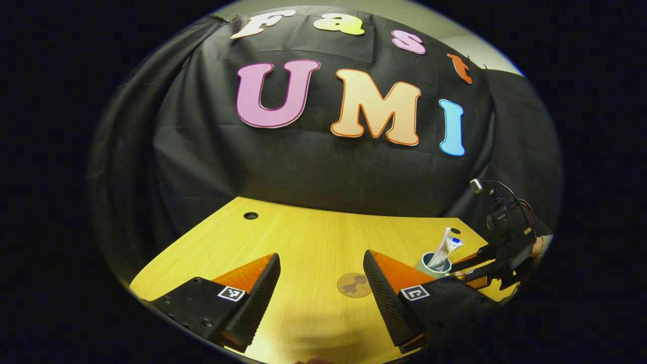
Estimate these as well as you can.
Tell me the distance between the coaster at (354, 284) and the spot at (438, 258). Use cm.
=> A string stretched from the coaster at (354, 284) to the spot at (438, 258) would measure 20.1 cm.
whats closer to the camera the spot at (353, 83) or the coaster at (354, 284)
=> In the depth comparison of the spot at (353, 83) and the coaster at (354, 284), the closer one is the coaster at (354, 284).
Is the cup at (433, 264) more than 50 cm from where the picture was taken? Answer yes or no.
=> no
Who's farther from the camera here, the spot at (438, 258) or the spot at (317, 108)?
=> In this photo, of the spot at (438, 258) and the spot at (317, 108), the more distant one is the spot at (317, 108).
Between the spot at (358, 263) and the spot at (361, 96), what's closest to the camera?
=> Comparing how far the spot at (358, 263) and the spot at (361, 96) are from the camera, the nearer is the spot at (358, 263).
